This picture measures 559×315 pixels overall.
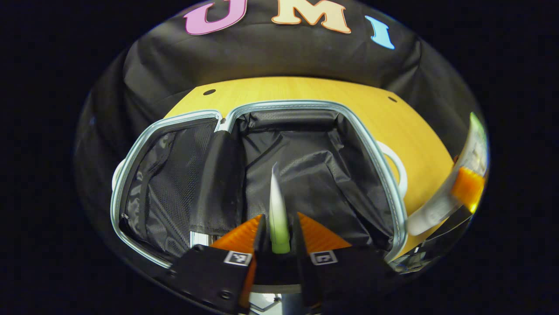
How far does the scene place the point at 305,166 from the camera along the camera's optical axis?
0.233 m

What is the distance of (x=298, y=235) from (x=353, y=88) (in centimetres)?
61.7

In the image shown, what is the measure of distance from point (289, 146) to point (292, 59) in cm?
47.2

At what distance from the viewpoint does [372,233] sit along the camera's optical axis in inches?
5.64

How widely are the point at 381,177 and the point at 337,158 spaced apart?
0.097 meters

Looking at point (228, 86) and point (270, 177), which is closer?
point (270, 177)

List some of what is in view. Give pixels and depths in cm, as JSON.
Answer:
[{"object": "suitcase", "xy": [375, 144], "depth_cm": 17.2}]

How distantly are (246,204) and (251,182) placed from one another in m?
0.041

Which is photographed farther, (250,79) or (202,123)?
(250,79)

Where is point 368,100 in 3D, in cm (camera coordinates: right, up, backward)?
(32.8, 24.9, -39.2)

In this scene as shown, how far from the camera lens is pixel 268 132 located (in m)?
0.272

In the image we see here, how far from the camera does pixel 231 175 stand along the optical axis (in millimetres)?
186

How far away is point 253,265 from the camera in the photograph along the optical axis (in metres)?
0.057

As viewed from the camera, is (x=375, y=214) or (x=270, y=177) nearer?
(x=375, y=214)

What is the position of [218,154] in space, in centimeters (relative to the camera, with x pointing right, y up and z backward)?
(-8.1, 0.9, -17.4)

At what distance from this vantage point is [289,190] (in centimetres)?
21.0

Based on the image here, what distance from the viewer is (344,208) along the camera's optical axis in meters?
0.184

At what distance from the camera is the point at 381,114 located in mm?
339
